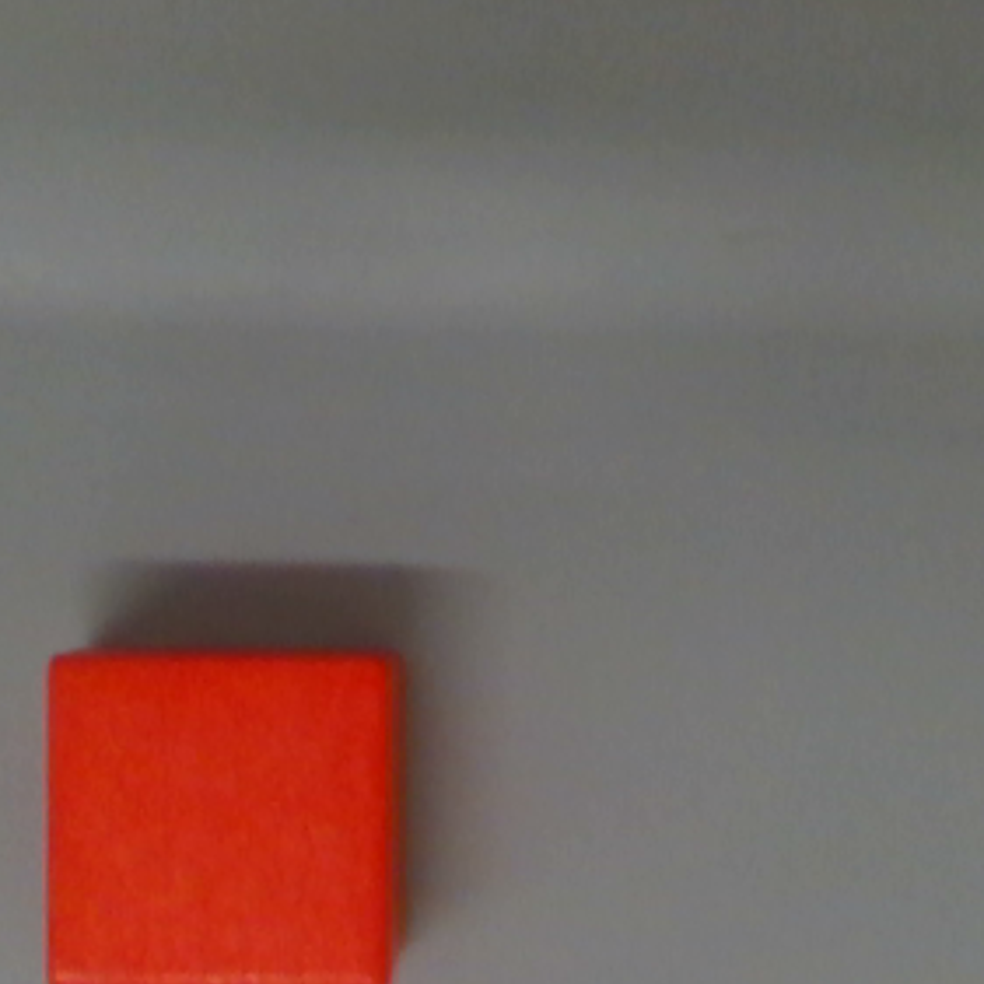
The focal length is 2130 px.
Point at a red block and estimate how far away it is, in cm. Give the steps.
Location: (225, 782)
Endpoints: (52, 820), (395, 825)
Size in pixels = sqrt((395 - 52)^2 + (825 - 820)^2) = 343 px
Actual size ≈ 4.5 cm
Distance from the camera = focal length * actual size / size in pixels = 2130 * 4.5 / 343 = 27.9 cm
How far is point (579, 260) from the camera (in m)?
0.301
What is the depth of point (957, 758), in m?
0.301
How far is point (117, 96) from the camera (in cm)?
30.1
